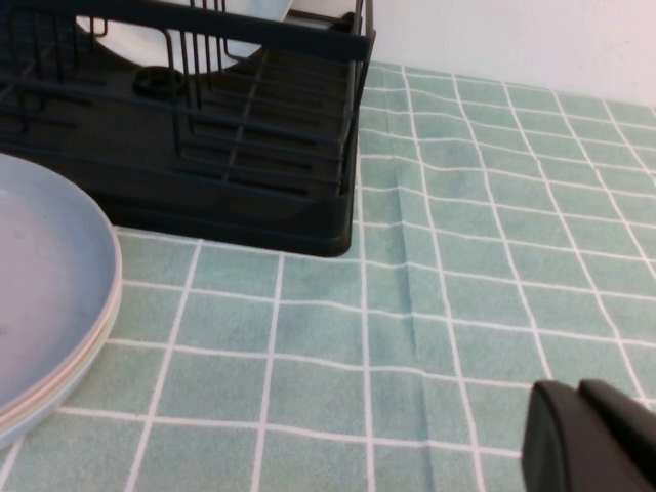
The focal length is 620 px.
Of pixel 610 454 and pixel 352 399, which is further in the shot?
pixel 352 399

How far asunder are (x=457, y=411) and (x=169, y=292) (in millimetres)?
160

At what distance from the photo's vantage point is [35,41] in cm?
47.1

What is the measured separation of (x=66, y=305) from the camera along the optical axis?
295 mm

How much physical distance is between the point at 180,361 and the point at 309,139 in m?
0.212

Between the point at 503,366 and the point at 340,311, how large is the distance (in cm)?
9.1

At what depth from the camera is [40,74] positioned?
17.22 inches

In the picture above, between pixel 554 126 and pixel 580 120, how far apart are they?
36 millimetres

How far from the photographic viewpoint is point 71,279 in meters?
0.306

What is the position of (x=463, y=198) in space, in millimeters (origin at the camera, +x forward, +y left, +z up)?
(447, -104, 40)

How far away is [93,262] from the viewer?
30.7cm

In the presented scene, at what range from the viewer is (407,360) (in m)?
0.320

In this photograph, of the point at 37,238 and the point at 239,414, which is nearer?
the point at 239,414

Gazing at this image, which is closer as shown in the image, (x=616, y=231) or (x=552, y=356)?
(x=552, y=356)

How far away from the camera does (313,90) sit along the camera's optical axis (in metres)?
0.508

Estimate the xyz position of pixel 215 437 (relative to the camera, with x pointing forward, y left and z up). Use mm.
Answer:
(270, 45, -80)

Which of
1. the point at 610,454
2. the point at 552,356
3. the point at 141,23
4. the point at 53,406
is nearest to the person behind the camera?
the point at 610,454

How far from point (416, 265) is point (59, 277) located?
0.201 metres

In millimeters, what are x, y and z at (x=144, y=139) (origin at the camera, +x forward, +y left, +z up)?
(417, 118, 76)

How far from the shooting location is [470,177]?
0.470m

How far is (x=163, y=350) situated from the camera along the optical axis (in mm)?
301

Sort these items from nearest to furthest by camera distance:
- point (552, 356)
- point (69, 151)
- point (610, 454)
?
point (610, 454) → point (552, 356) → point (69, 151)

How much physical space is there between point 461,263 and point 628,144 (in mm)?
269
